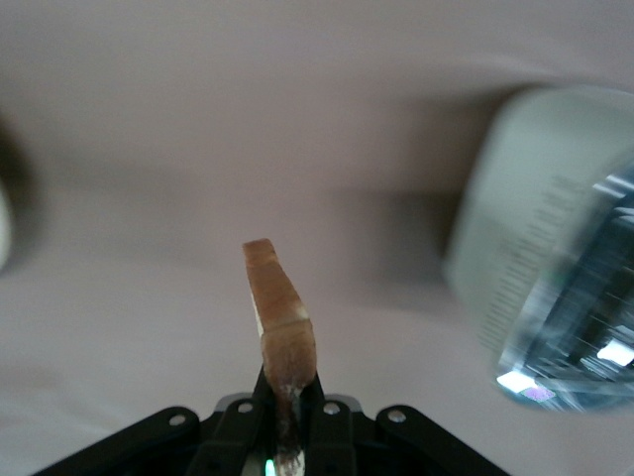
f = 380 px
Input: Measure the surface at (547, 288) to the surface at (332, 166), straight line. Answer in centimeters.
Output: About 23.0 cm, straight-line.
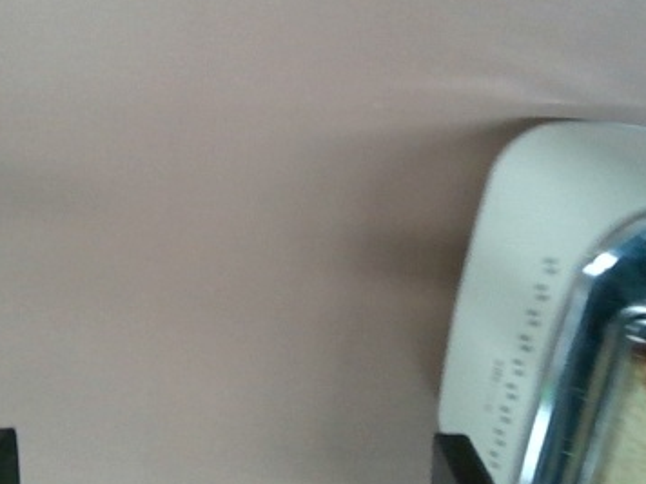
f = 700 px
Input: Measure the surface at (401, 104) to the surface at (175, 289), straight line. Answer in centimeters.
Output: About 19.7 cm, straight-line.
